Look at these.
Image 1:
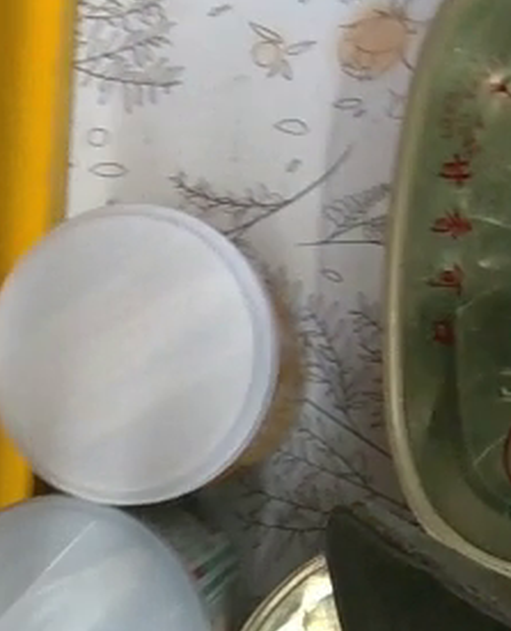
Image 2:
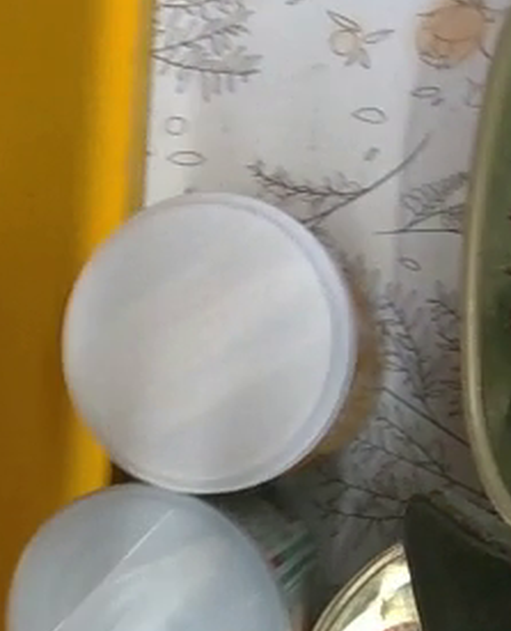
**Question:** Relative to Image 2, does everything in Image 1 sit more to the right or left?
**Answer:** left

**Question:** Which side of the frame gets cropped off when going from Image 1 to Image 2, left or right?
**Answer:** right

